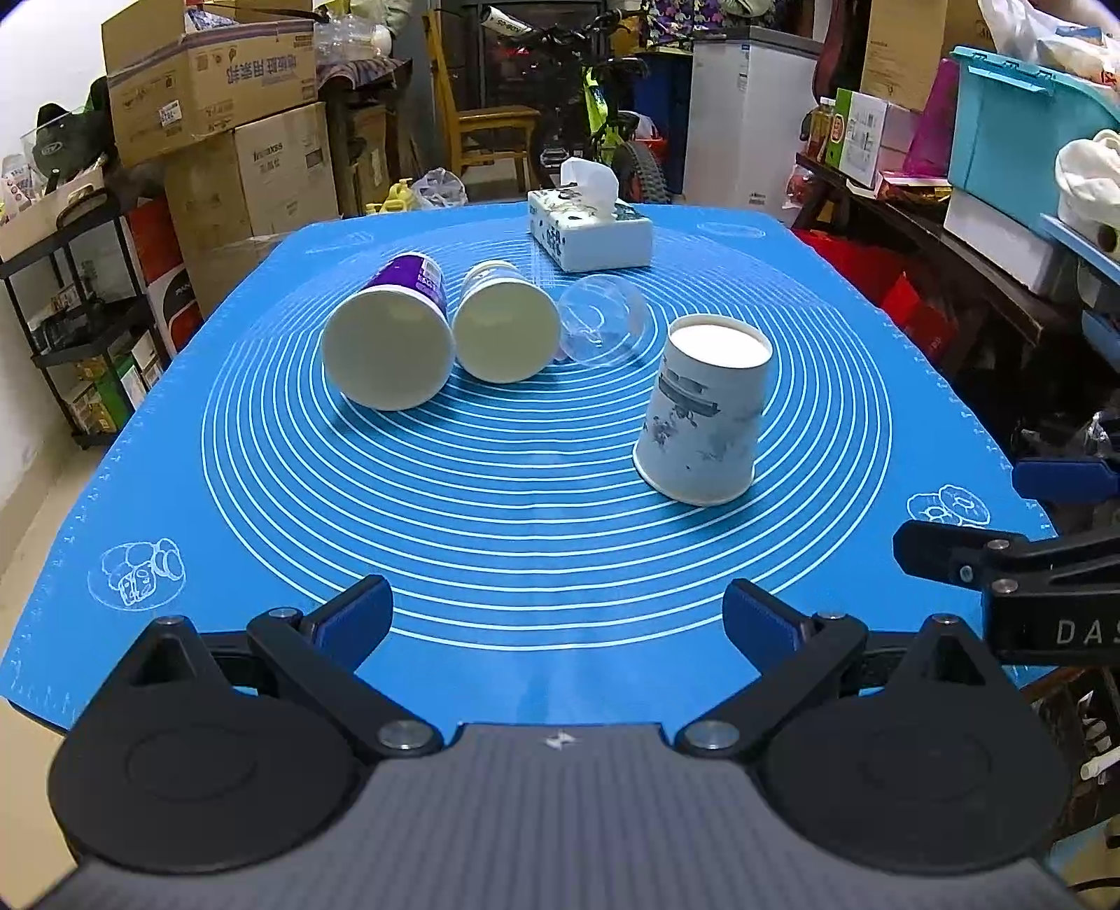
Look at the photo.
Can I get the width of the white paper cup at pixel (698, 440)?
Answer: About 5.3 centimetres.
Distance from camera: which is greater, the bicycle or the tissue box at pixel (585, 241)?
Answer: The bicycle.
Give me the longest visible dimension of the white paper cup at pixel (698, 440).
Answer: About 9.4 centimetres.
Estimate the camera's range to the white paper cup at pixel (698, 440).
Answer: About 23.6 centimetres.
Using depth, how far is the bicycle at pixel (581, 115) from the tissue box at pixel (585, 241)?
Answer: About 124.8 centimetres.
